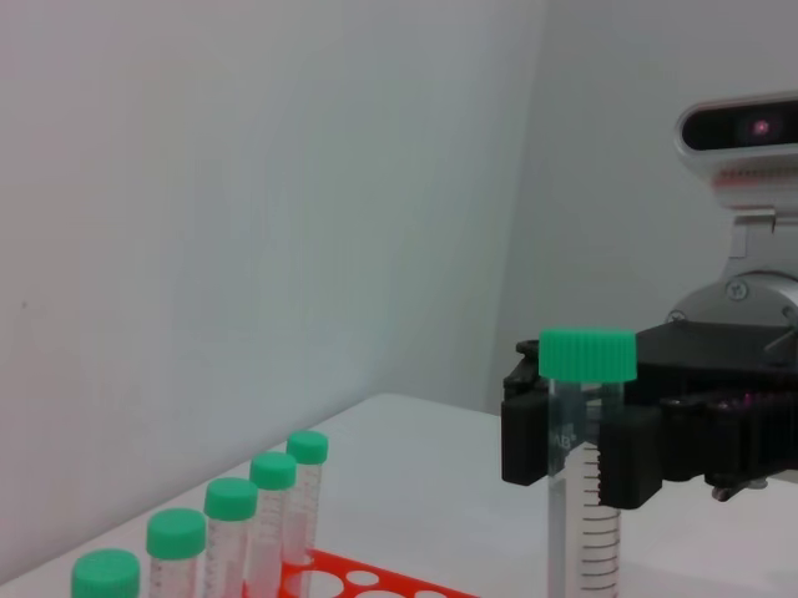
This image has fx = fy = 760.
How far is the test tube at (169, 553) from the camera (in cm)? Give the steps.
Physical size ~ 1.8 cm
Edge pixels: (149, 553), (200, 553)
Apparent size = 200 - 149 = 51 px
Distance = focal length * physical size / apparent size = 760 * 1.8 / 51 = 26.8 cm
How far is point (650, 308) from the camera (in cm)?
105.8
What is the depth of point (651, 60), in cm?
102.5
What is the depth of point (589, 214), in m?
1.08
